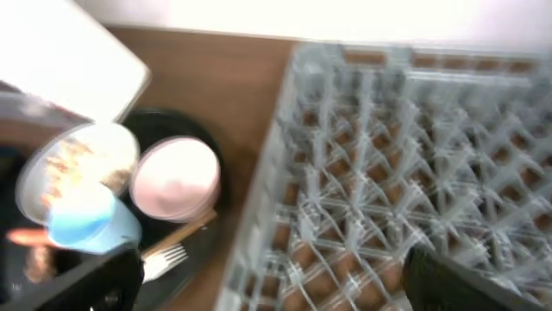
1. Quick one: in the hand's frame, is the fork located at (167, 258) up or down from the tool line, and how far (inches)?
Move the gripper 7.7 in down.
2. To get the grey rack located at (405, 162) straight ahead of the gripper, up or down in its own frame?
The gripper should go down.
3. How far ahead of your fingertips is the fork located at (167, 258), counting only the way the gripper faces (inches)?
The fork located at (167, 258): 7.7 in.
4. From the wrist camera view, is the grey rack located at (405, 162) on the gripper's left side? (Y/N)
N.
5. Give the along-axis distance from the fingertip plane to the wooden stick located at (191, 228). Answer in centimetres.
23.0 cm or so.
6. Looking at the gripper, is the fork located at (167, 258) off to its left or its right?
Left, as far as I can tell.
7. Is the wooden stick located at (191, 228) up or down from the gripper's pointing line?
It's down.
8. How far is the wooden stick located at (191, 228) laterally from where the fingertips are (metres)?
0.113 m to the left.
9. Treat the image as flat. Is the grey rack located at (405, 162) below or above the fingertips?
In the image, the grey rack located at (405, 162) is above the fingertips.
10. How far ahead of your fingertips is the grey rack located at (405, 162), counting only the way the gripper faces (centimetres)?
24.5 cm in the pointing direction.
